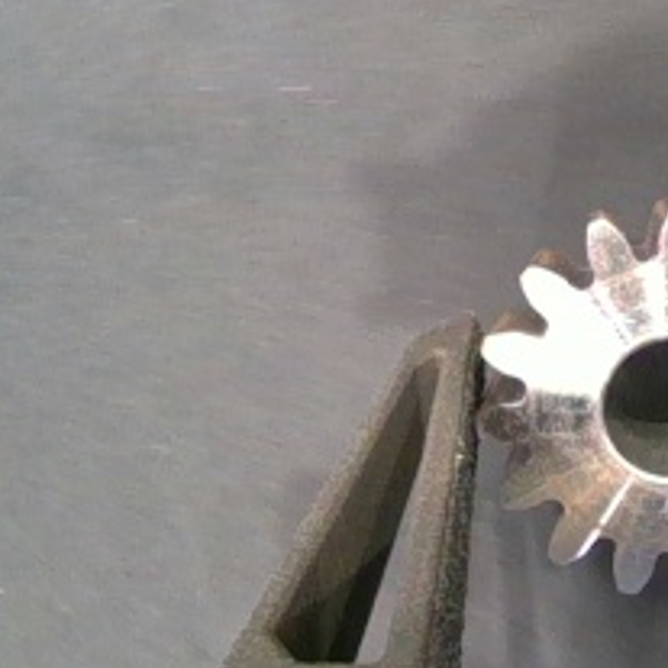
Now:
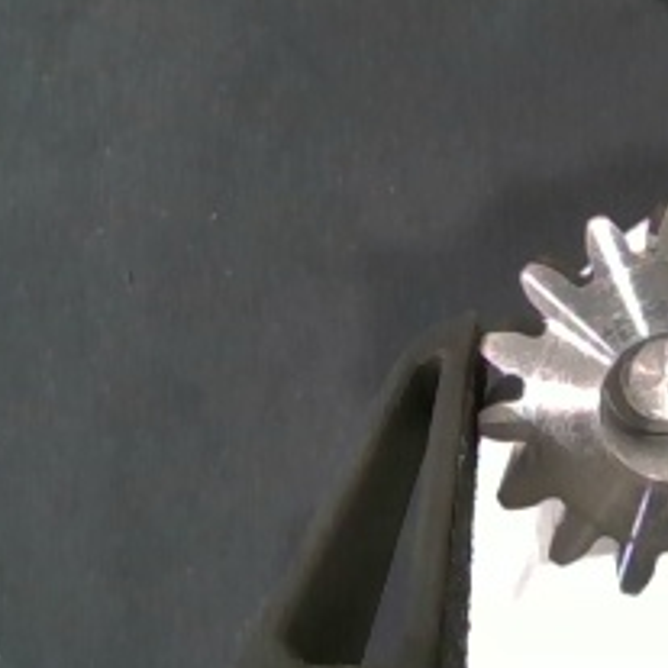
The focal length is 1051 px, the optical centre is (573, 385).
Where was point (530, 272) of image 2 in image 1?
moved
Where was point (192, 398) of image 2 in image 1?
out of view
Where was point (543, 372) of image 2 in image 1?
moved
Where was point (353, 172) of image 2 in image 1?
out of view
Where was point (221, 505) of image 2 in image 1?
out of view
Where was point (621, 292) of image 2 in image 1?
moved
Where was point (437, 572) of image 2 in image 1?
on the gripper
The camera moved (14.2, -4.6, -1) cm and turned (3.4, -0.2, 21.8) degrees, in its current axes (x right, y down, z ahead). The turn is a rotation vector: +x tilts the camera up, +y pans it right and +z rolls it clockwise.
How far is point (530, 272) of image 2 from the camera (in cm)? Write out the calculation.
In image 1: it moved, so can't triangulate
Depth by eye ≈ 11.2 cm
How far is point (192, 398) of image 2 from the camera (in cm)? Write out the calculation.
In image 1: out of view, so can't triangulate
Depth by eye ≈ 16.3 cm
